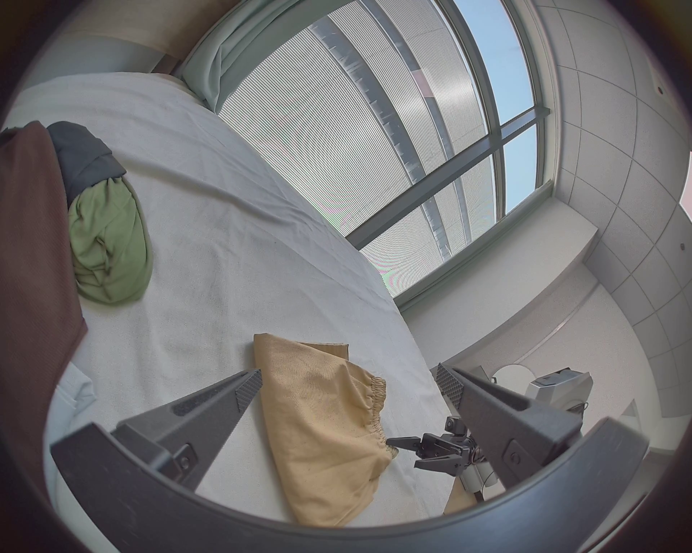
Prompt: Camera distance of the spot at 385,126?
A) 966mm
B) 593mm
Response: A)

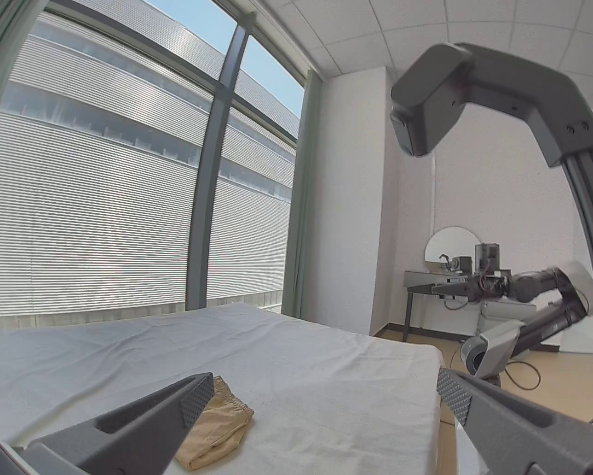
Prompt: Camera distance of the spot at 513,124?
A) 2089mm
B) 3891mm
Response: A)

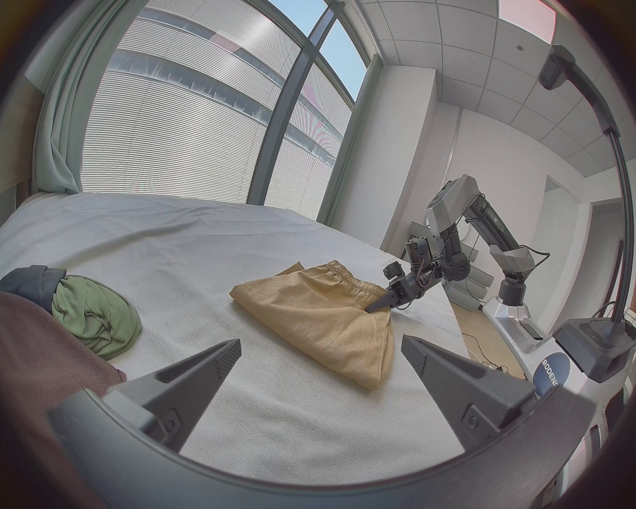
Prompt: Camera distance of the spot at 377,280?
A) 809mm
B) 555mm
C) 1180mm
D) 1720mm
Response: B)

